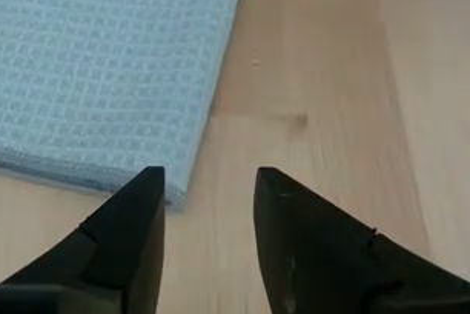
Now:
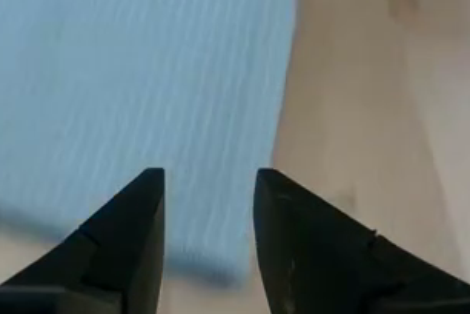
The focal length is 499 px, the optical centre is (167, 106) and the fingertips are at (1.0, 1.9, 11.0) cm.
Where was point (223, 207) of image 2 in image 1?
[173, 131]
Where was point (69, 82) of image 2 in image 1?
[18, 15]
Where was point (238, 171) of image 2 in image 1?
[186, 96]
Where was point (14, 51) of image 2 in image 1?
out of view
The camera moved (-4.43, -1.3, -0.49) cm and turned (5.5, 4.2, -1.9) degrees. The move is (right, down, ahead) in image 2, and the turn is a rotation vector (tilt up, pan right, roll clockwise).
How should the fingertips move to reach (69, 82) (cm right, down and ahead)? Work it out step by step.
In image 1: (18, 15)
Lens distortion: small
Without the rotation = (18, 15) rotated by (-5.5, -4.2, 1.9) degrees = (-18, 57)
Disparity in x = -18 - 69 = -87 px
Pixels from centre = -18 - 167 = -185 px
Depth = (focal length * move right - pixels from centre * move ahead) / disparity = (499 * (-4.43) - (-185) * (-0.49)) / (-87) = (-2210.57 - 90.65) / (-87) = -2301.22 / (-87) = 26.5 cm
Right of the camera = (x - centre x) * depth / focal length = (69 - 167) * 26.5 / 499 = -5.2 cm
Down from the camera = (y - centre y) * depth / focal length = (82 - 106) * 26.5 / 499 = -1.3 cm
From the fingertips = (right, down, depth) - fingertips = (-5.2, -1.3, 26.5) - (1.0, 1.9, 11.0) = (-6.2, -3.2, 15.5) cm
Between the fingers? no
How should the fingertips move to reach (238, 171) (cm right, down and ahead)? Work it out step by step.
In image 1: (186, 96)
Lens distortion: small
Without the rotation = (186, 96) rotated by (-5.5, -4.2, 1.9) degrees = (149, 144)
Disparity in x = 149 - 238 = -89 px
Pixels from centre = 149 - 167 = -18 px
Depth = (focal length * move right - pixels from centre * move ahead) / disparity = (499 * (-4.43) - (-18) * (-0.49)) / (-89) = (-2210.57 - 8.82) / (-89) = -2219.39 / (-89) = 24.9 cm
Right of the camera = (x - centre x) * depth / focal length = (238 - 167) * 24.9 / 499 = 3.5 cm
Down from the camera = (y - centre y) * depth / focal length = (171 - 106) * 24.9 / 499 = 3.2 cm
From the fingertips = (right, down, depth) - fingertips = (3.5, 3.2, 24.9) - (1.0, 1.9, 11.0) = (2.5, 1.3, 13.9) cm
Between the fingers? no
